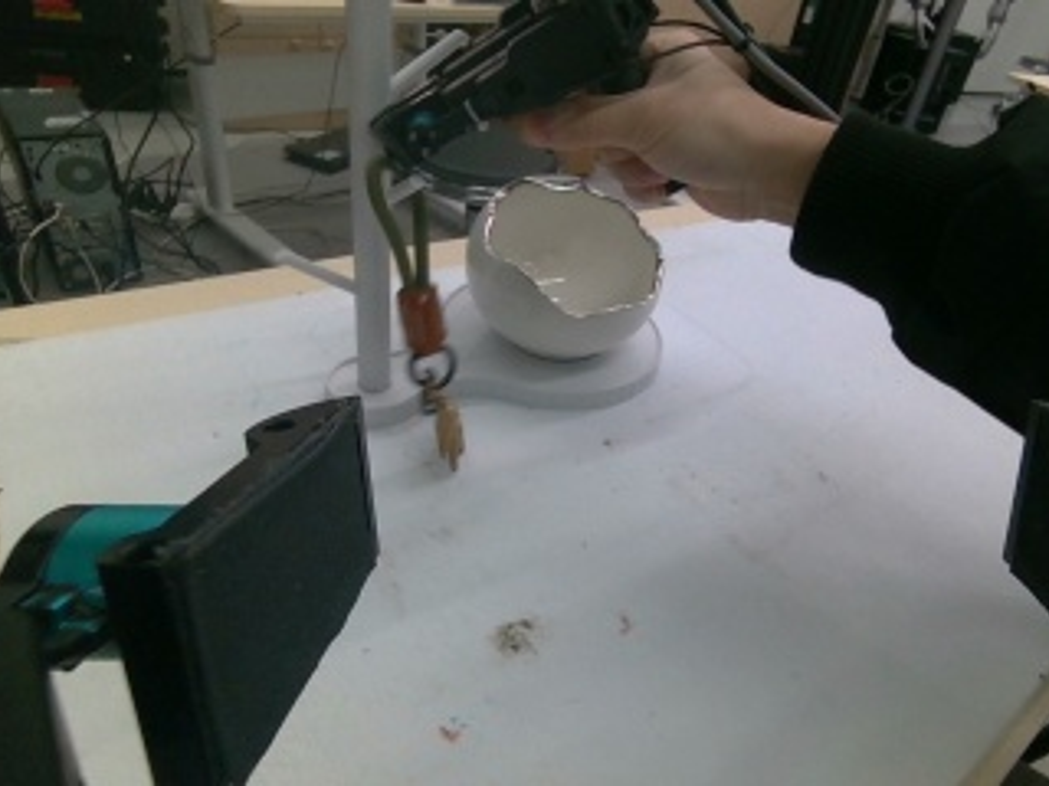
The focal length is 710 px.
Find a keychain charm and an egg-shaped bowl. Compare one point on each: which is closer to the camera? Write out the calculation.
Keychain charm: pixel (450, 430), depth ≈ 40.9 cm
Egg-shaped bowl: pixel (565, 273), depth ≈ 53.4 cm
Comparison: 40.9 < 53.4
Closer: keychain charm
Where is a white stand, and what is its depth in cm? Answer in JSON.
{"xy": [362, 211], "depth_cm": 37.5}
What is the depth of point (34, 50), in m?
2.215
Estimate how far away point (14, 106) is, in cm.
143.5
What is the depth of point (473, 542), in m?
0.381
